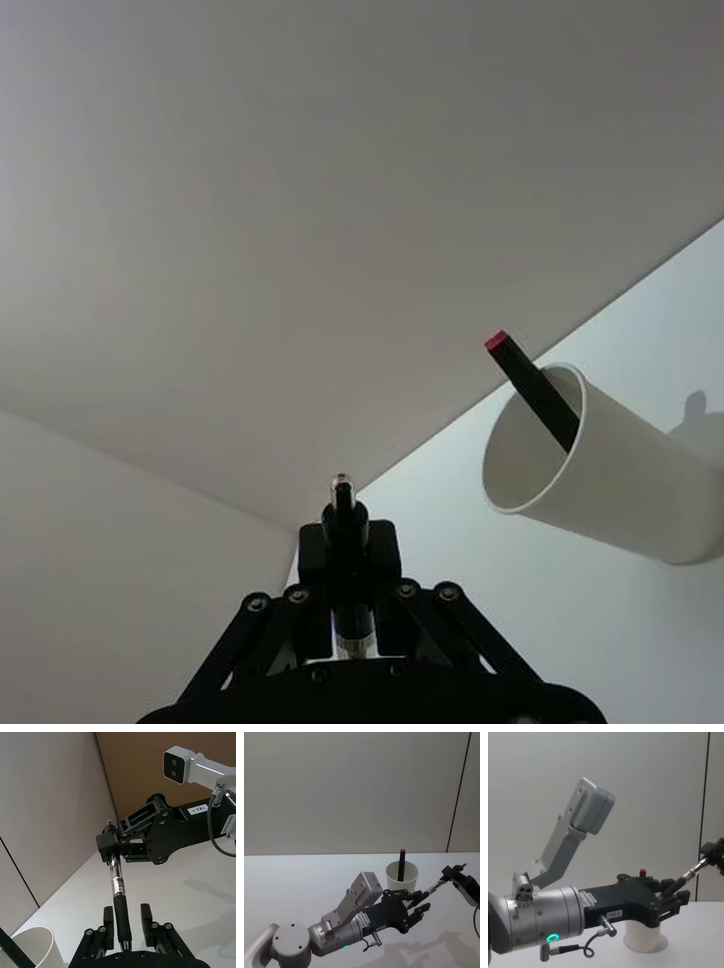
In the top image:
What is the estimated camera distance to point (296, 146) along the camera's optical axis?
1.508 ft

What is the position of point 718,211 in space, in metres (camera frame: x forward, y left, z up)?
(0.446, -0.261, 0.110)

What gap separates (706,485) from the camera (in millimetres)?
331

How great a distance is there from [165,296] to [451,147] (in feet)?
1.127

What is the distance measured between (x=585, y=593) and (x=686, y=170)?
0.304m

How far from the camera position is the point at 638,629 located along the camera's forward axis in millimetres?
368

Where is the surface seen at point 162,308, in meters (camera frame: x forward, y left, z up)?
(0.638, 0.219, 0.058)

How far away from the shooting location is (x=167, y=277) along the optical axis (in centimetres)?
60.1

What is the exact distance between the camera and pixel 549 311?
553mm

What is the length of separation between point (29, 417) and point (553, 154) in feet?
2.782

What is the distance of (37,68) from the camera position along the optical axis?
0.443 meters

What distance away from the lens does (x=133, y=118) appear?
462mm

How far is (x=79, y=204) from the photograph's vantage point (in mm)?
542

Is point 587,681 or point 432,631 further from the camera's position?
point 587,681

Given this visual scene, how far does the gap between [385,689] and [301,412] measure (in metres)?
0.651

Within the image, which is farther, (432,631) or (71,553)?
(71,553)

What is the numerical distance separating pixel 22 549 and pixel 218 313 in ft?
1.583

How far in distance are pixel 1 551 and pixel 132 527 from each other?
17.5 cm

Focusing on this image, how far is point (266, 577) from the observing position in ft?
3.121

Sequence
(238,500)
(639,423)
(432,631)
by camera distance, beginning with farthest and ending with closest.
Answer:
(238,500) > (639,423) > (432,631)

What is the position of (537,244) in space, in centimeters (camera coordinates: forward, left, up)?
(49.8, -14.4, 9.7)

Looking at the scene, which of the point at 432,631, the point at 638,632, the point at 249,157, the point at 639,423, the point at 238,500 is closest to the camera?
the point at 432,631

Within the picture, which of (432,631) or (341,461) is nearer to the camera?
(432,631)
